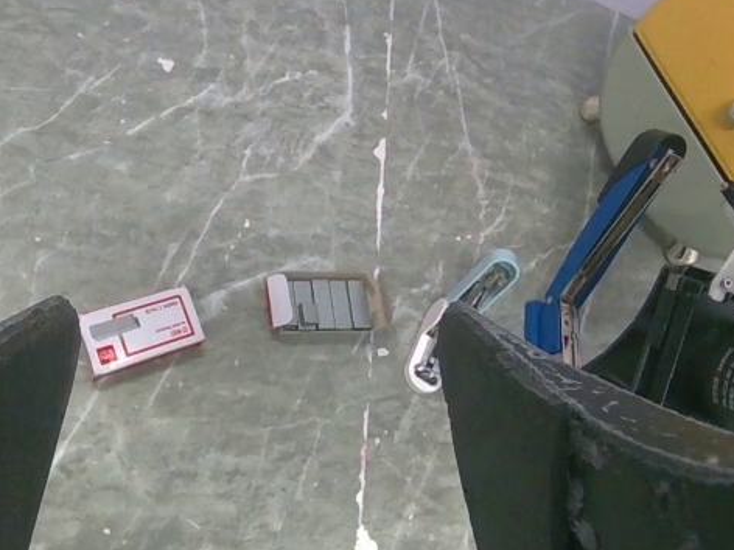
(1) What is the forward (approach-axis) distance from the jaw tips to the stapler at (602, 232)? Tell me briefly.
Solution: 8.9 inches more.
(2) Which is the shorter reach from the fingertips, the red-and-white box at (140, 330) or the staples at (328, 303)? Answer in a sentence.
Solution: My pick is the red-and-white box.
(3) How far is the stapler at (602, 232) displaced sideways from the gripper fingers? Tell me briefly.
Solution: Something like 9.2 inches right.
